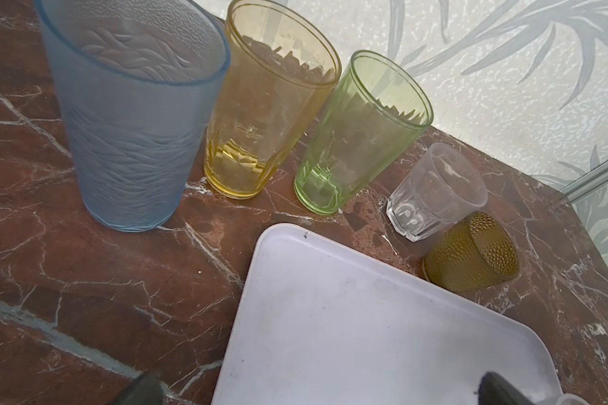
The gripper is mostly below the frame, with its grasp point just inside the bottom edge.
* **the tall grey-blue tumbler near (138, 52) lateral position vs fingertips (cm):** 12 left
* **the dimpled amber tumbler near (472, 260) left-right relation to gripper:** right
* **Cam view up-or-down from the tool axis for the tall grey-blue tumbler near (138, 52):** up
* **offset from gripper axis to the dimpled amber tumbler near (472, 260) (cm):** 15 right, 9 down
